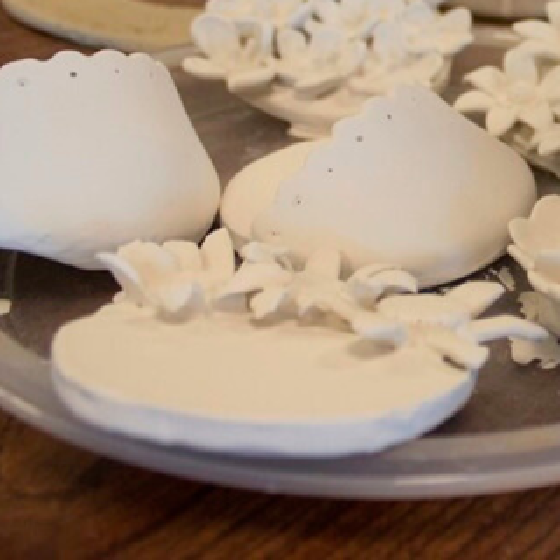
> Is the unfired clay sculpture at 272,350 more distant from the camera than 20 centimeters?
Yes.
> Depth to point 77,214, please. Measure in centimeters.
Approximately 43.5 centimeters.
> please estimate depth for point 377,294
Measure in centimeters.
Approximately 41.1 centimeters.
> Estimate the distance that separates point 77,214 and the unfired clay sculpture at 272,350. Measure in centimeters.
Approximately 7.8 centimeters.
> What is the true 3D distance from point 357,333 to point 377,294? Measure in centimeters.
Approximately 1.5 centimeters.
